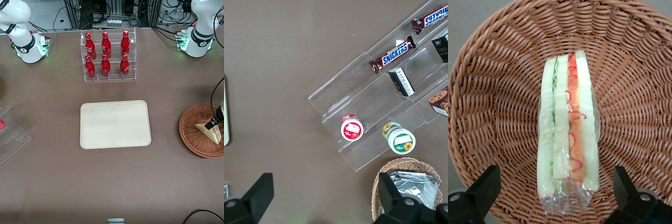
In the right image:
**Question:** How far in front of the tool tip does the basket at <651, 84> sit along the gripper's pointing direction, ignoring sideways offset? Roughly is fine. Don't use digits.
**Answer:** Nine centimetres.

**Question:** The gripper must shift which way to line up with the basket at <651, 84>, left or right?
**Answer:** Right.

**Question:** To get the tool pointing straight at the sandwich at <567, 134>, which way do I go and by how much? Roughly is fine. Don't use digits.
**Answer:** One centimetre right and three centimetres up.

